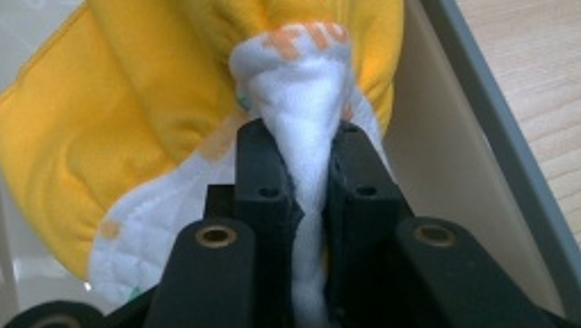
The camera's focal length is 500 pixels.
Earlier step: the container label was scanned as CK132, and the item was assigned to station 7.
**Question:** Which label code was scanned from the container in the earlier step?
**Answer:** CK132

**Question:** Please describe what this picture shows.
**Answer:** A black robotic gripper is pinching a piece of yellow and white fabric with printed patches, which lies in a pale container with a grey rim on a wood-grain surface.

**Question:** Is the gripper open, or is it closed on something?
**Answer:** The gripper is closed on a fold of fabric.

**Question:** Is the grey bin at <495, 110> more in the foreground than pixel <408, 146>? Yes or no?
**Answer:** yes

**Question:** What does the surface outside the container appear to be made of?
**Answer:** Light wood or wood-effect laminate

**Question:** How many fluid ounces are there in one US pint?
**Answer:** 16 fluid ounces

